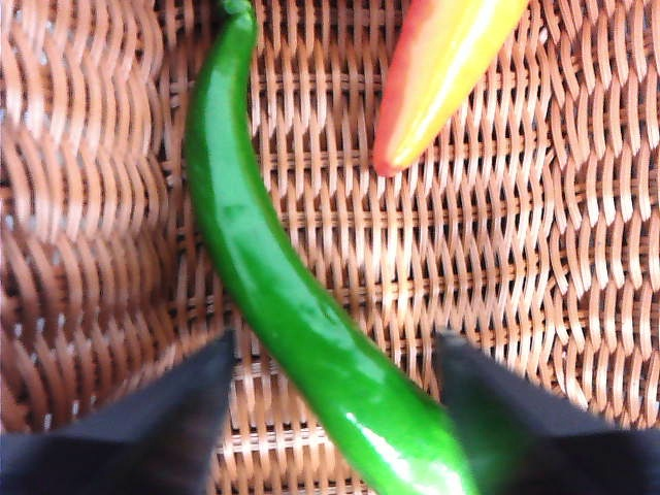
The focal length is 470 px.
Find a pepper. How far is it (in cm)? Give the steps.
Location: (450, 40)
Edge pixels: (395, 48), (466, 96)
Apparent size = sqrt((466 - 395)^2 + (96 - 48)^2) = 86 px
Actual size: about 2.7 cm
Distance from the camera = focal length * actual size / apparent size = 470 * 2.7 / 86 = 14.8 cm
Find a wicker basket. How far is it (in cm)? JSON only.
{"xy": [517, 239], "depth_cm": 17.3}
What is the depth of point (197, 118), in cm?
13.3
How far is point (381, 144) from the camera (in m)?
0.152
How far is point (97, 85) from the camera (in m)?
0.129
